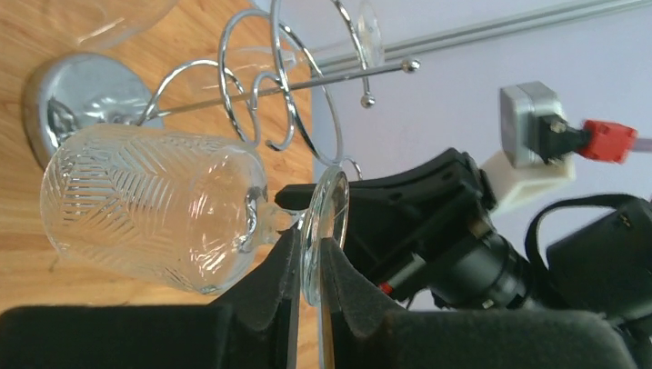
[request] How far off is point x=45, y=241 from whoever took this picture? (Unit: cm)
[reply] Maybe 32 cm.
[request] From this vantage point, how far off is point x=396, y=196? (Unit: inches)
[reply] Looks like 10 in.
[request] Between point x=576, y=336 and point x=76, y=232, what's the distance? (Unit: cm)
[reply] Somewhere around 17 cm.
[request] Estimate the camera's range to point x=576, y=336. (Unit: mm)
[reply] Point x=576, y=336 sits about 33 mm away.
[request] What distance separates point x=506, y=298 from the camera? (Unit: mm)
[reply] Roughly 242 mm from the viewpoint.
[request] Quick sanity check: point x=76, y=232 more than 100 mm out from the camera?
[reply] Yep
